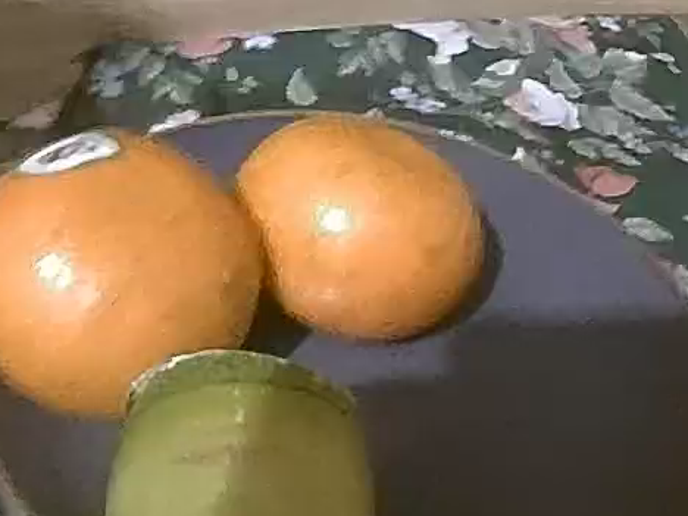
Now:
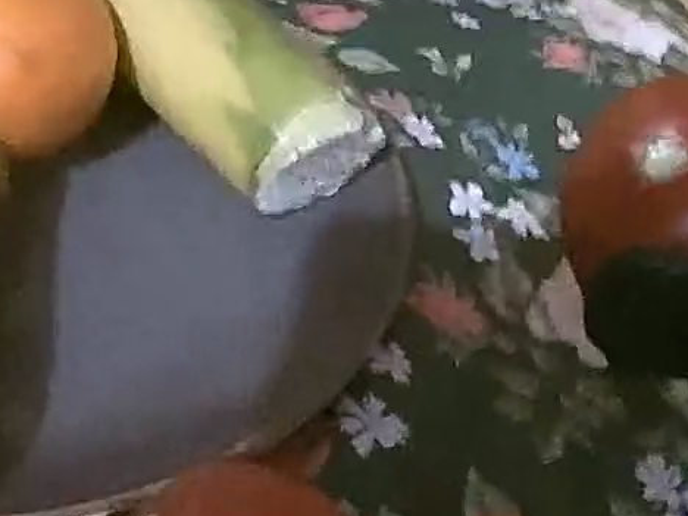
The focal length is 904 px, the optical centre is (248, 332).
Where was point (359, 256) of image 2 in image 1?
out of view
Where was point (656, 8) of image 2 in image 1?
out of view
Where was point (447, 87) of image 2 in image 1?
out of view
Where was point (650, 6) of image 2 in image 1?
out of view
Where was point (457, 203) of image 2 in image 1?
out of view
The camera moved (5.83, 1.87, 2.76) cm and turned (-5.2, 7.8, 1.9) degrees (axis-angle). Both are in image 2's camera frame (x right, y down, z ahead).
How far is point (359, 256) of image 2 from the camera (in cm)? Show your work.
Match in image 1: out of view, so can't triangulate
Depth: about 19.7 cm
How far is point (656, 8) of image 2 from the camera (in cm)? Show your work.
Match in image 1: out of view, so can't triangulate
Depth: about 36.8 cm
